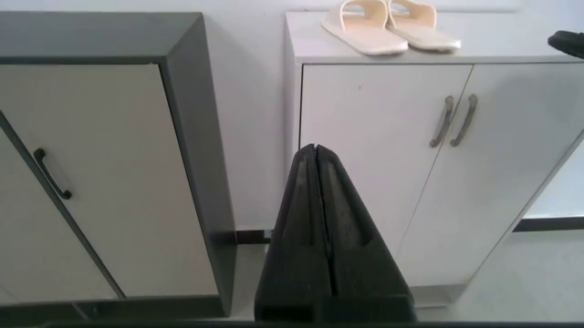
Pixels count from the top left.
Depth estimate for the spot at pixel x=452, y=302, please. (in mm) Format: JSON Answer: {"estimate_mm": 900}
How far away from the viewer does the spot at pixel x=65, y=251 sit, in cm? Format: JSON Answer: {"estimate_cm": 60.5}
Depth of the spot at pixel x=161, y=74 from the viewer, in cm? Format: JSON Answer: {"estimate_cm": 39.7}
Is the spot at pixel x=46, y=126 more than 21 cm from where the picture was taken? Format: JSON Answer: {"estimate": true}
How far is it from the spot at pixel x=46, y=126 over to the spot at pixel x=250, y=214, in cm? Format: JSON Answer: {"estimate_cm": 66.5}
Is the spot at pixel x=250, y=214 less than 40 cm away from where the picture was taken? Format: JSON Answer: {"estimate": false}
